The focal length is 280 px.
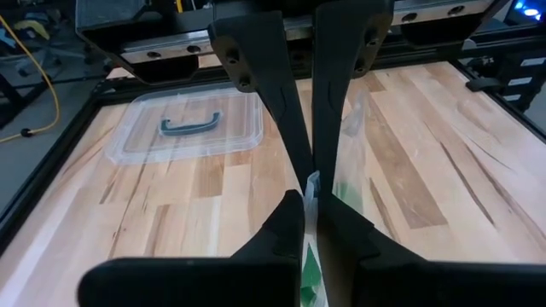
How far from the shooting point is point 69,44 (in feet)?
9.576

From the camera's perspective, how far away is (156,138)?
1.548ft

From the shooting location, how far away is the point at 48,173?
427 mm

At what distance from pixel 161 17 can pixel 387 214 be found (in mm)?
302

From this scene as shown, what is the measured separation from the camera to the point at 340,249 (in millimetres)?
66

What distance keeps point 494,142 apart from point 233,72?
41.7 cm

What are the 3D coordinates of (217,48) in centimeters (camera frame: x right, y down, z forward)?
(-2.5, -4.6, 11.6)

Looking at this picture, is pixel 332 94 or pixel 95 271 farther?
pixel 332 94

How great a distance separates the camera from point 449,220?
0.311 m

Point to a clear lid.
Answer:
(189, 130)

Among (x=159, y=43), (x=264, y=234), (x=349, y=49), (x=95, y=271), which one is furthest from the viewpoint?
(x=159, y=43)

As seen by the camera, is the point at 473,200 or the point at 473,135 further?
the point at 473,135

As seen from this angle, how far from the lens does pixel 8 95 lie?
7.743 ft

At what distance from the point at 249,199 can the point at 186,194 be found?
9.1 centimetres

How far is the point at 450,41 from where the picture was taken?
0.150m

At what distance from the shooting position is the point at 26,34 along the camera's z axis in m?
2.639

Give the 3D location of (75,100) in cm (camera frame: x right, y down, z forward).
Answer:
(-173.4, -49.0, 237.1)

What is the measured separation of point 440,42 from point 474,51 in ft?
1.710
